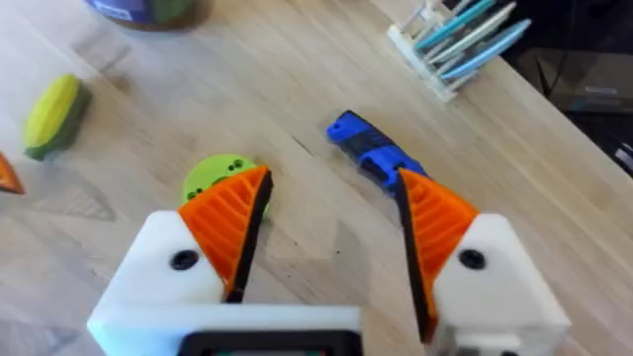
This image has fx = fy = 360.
(1) Estimate how far from the lens the screwdriver at 368,148 is. (Unit: inches)
Solution: Approximately 16.1 inches.
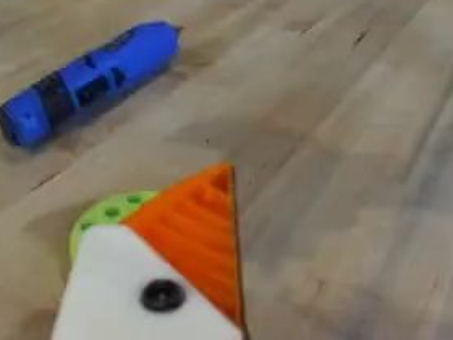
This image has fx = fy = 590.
(2) Estimate how far from the lens the screwdriver at 89,86 is. (Unit: inches)
Solution: Approximately 18.9 inches.
